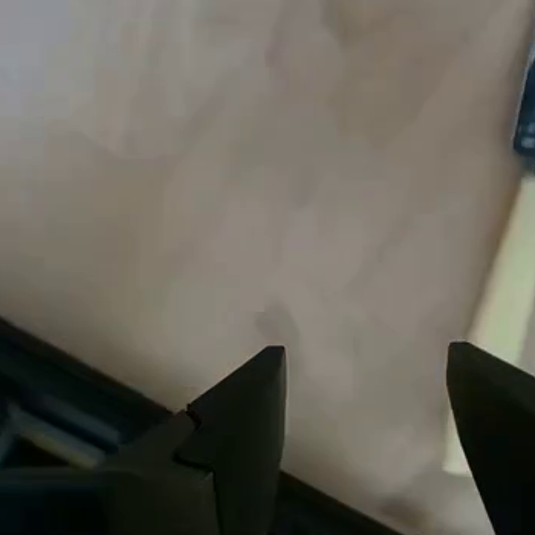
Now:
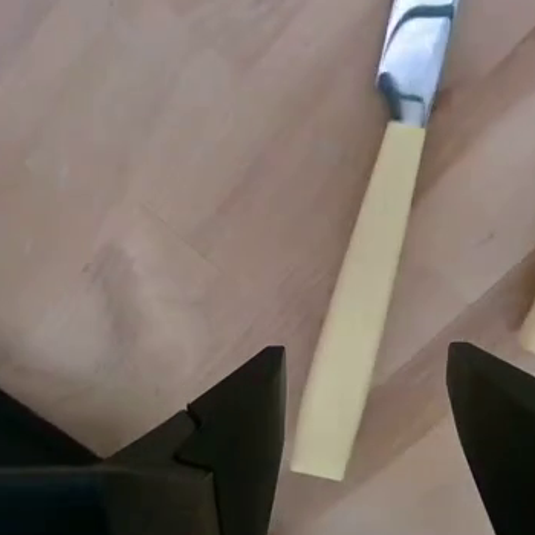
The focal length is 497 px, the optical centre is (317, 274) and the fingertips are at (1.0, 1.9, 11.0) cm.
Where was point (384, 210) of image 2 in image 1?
[522, 247]
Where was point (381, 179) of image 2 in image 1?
[518, 223]
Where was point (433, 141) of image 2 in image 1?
out of view
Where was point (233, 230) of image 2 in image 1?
[378, 282]
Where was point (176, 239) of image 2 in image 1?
[331, 294]
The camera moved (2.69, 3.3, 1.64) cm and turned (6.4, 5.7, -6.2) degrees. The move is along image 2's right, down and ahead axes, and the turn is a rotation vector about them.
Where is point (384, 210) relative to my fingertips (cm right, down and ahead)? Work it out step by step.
Same point in image 1: (522, 247)
Lens distortion: small
With the camera's turn undone = (522, 247) rotated by (-6.4, -5.7, 6.2) degrees = (465, 321)
Disparity in y = 321 - 210 = 111 px
Pixels from centre = 321 - 274 = 47 px
Depth = (focal length * move down - pixels from centre * move ahead) / disparity = (497 * 3.3 - 47 * 1.64) / 111 = (1640.1 - 77.08) / 111 = 1563.02 / 111 = 14.1 cm
Right of the camera = (x - centre x) * depth / focal length = (384 - 317) * 14.1 / 497 = 1.9 cm
Down from the camera = (y - centre y) * depth / focal length = (210 - 274) * 14.1 / 497 = -1.8 cm
From the fingertips = (right, down, depth) - fingertips = (1.9, -1.8, 14.1) - (1.0, 1.9, 11.0) = (0.9, -3.7, 3.1) cm
Is that point where the fingertips would close? no
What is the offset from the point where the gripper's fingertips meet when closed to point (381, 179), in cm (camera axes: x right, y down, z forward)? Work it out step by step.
Same point in image 1: (518, 223)
Lens distortion: small
With the camera's turn undone = (518, 223) rotated by (-6.4, -5.7, 6.2) degrees = (463, 298)
Disparity in y = 298 - 179 = 119 px
Pixels from centre = 298 - 274 = 24 px
Depth = (focal length * move down - pixels from centre * move ahead) / disparity = (497 * 3.3 - 24 * 1.64) / 119 = (1640.1 - 39.36) / 119 = 1600.74 / 119 = 13.5 cm
Right of the camera = (x - centre x) * depth / focal length = (381 - 317) * 13.5 / 497 = 1.7 cm
Down from the camera = (y - centre y) * depth / focal length = (179 - 274) * 13.5 / 497 = -2.6 cm
From the fingertips = (right, down, depth) - fingertips = (1.7, -2.6, 13.5) - (1.0, 1.9, 11.0) = (0.7, -4.5, 2.5) cm
Is that point where the fingertips would close? no
